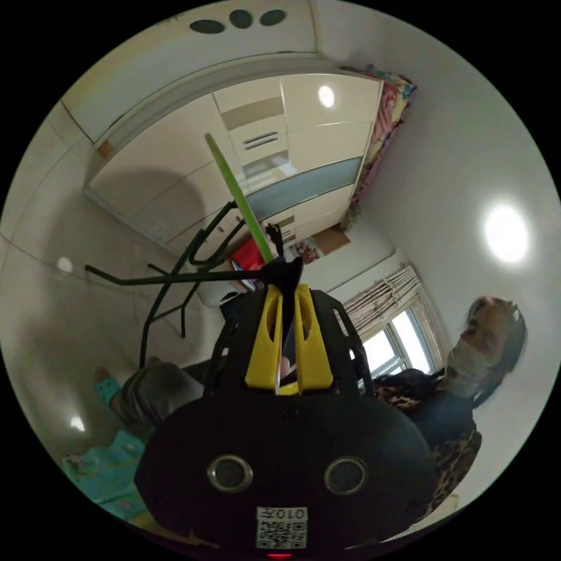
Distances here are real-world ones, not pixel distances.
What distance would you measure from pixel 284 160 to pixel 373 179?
1.680 meters

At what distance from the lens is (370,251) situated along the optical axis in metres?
2.603

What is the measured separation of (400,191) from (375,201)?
0.607m

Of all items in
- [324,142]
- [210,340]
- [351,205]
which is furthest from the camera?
[351,205]

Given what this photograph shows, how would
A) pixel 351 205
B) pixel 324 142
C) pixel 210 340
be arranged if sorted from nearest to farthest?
pixel 324 142
pixel 210 340
pixel 351 205

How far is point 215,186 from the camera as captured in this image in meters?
1.008

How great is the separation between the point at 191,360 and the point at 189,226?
107.6 cm

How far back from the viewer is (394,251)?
98.24 inches

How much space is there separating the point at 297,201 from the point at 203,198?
993 mm

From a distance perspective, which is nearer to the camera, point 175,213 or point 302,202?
point 175,213

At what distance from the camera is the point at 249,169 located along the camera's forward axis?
1024 millimetres

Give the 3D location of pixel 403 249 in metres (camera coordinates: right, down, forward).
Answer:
(2.019, -0.616, 2.246)

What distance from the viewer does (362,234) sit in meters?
2.695

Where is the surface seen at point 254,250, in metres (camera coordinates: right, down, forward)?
(-0.268, -0.349, 1.585)

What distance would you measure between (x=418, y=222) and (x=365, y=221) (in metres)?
1.166

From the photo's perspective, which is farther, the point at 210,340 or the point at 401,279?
the point at 401,279

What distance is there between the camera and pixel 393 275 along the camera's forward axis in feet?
7.443

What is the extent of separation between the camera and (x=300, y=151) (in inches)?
40.42

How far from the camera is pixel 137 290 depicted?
0.828 meters

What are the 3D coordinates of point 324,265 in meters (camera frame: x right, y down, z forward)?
(0.703, -0.341, 2.628)

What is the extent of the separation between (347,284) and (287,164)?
192.0cm

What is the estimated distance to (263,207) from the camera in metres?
1.503

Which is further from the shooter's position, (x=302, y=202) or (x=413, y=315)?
(x=413, y=315)
